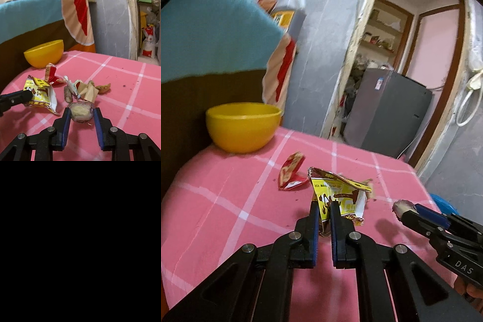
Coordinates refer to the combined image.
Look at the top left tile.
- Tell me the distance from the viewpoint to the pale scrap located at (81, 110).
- 4.5 in.
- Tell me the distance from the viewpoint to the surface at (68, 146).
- 4.3 in.
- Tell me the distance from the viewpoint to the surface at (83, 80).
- 9.0 in.
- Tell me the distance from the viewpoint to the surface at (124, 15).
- 18.3 in.
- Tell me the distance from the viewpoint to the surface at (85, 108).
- 4.6 in.
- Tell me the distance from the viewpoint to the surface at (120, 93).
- 7.0 in.
